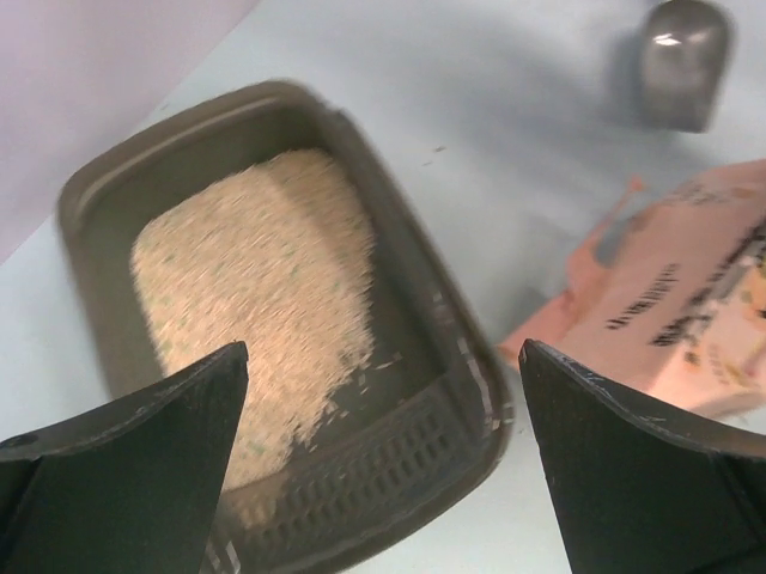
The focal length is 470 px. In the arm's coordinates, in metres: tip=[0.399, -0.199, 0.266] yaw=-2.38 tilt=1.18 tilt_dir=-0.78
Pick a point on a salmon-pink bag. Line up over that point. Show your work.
Salmon-pink bag: pixel (666, 322)
Spot straight below the gripper: (407, 401)
Offset right in the image ≈ 0.157 m
Offset up in the image ≈ 0.034 m
Image right, in the arm's axes = (cos(yaw), sin(yaw)) = (cos(-2.38), sin(-2.38)) = (-0.724, -0.690)
Image up, in the arm's axes = (-sin(yaw), cos(yaw)) = (0.690, -0.724)
Move = offset right · image right + offset up · image up = 0.157 · (-0.724, -0.690) + 0.034 · (0.690, -0.724) = (-0.090, -0.133) m
New position = tip + move = (0.399, -0.199) + (-0.090, -0.133) = (0.309, -0.332) m
Length of the move = √((-0.090)² + (-0.133)²) = 0.161 m
Lined up to begin with (within 0.02 m)? 0.161 ≥ 0.02, so no
